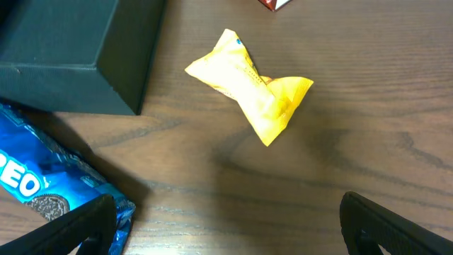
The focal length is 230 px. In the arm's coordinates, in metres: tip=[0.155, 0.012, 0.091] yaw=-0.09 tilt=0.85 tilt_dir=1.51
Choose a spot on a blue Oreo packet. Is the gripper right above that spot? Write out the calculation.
Blue Oreo packet: at (44, 171)
Spot straight below the gripper: (227, 220)
Gap right in the image ≈ -0.134 m
Gap up in the image ≈ 0.029 m
Image right, in the arm's axes = (cos(yaw), sin(yaw)) = (cos(-0.09), sin(-0.09)) = (0.996, -0.090)
Image up, in the arm's axes = (-sin(yaw), cos(yaw)) = (0.090, 0.996)
Move = gap right · image right + gap up · image up = -0.134 · (0.996, -0.090) + 0.029 · (0.090, 0.996) = (-0.131, 0.041) m
Target = tip + move = (0.155, 0.012) + (-0.131, 0.041) = (0.024, 0.053) m
Length of the move = √((-0.131)² + 0.041²) = 0.137 m
Lined up (within 0.02 m)? 0.137 ≥ 0.02, so no
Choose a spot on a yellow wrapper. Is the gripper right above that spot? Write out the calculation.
Yellow wrapper: at (267, 98)
Spot straight below the gripper: (227, 220)
Gap right in the image ≈ 0.033 m
Gap up in the image ≈ 0.090 m
Image right, in the arm's axes = (cos(yaw), sin(yaw)) = (cos(-0.09), sin(-0.09)) = (0.996, -0.090)
Image up, in the arm's axes = (-sin(yaw), cos(yaw)) = (0.090, 0.996)
Move = gap right · image right + gap up · image up = 0.033 · (0.996, -0.090) + 0.090 · (0.090, 0.996) = (0.041, 0.087) m
Target = tip + move = (0.155, 0.012) + (0.041, 0.087) = (0.196, 0.099) m
Length of the move = √(0.041² + 0.087²) = 0.096 m
Lined up (within 0.02 m)? 0.096 ≥ 0.02, so no
